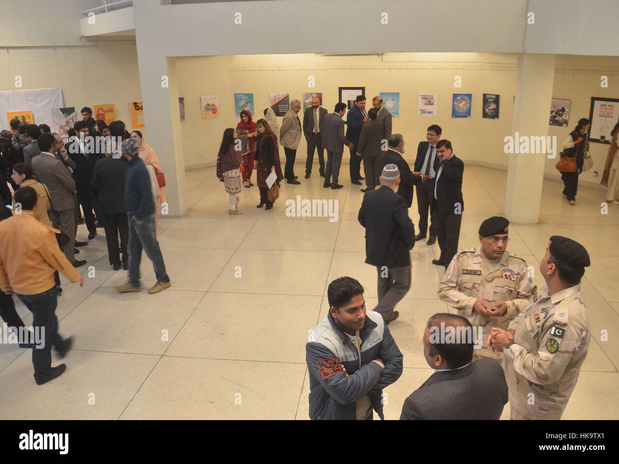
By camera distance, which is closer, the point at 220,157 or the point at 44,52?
the point at 220,157

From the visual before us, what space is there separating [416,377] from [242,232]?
5.10 m

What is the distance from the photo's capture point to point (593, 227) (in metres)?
9.20

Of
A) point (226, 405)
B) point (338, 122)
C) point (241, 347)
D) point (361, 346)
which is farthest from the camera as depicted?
point (338, 122)

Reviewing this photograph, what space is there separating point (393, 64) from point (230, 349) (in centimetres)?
1033

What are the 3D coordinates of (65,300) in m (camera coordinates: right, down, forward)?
(-3.29, 0.93, 6.98)

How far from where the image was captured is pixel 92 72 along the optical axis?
12.5m

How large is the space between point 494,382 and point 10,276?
14.6 feet

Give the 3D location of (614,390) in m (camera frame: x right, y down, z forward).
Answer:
(2.87, 1.49, 4.86)

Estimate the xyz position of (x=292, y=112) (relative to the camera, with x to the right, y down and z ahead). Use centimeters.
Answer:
(-41, -281, 1215)

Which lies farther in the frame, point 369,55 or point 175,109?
point 369,55

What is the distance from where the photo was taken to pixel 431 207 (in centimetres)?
816

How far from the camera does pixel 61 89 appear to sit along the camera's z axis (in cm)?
1211

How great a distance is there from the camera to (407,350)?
558cm

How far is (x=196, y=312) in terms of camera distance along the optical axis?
6.56 meters

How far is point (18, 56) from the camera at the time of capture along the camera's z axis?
37.5 ft

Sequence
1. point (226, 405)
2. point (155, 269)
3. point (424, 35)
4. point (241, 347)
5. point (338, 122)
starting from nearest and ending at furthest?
point (226, 405)
point (241, 347)
point (155, 269)
point (424, 35)
point (338, 122)

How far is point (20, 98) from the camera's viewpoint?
37.5 feet

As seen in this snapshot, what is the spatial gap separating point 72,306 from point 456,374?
5662 mm

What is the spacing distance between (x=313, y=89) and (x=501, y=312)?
11263 millimetres

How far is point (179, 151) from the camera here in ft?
33.6

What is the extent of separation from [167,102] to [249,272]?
13.5 feet

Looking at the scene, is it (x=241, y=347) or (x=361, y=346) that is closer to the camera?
(x=361, y=346)
